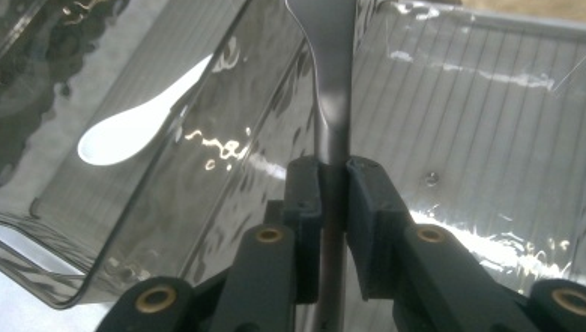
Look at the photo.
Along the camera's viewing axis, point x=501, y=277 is 6 inches out.
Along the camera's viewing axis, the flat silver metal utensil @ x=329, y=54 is 3 inches out.
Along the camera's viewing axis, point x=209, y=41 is 11 inches out.
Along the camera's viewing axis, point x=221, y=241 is 8 inches out.
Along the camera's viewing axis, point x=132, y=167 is 10 inches out.
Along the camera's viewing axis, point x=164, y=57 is 11 inches out.
